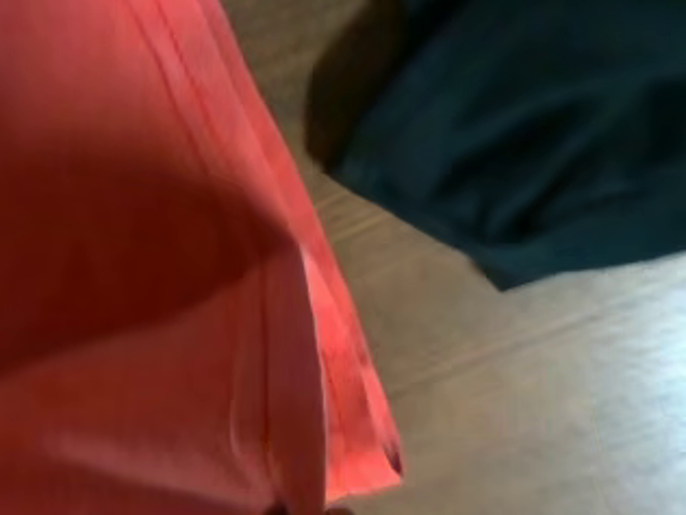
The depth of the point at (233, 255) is 0.178 m.
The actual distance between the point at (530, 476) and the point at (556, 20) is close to 0.119 m.
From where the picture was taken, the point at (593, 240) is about 0.160 m away.
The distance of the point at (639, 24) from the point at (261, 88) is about 0.083 m.
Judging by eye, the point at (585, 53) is 0.146 m from the camera.
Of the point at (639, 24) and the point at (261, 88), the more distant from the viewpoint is the point at (261, 88).
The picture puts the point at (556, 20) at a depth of 0.145 m.
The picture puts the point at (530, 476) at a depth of 0.195 m.
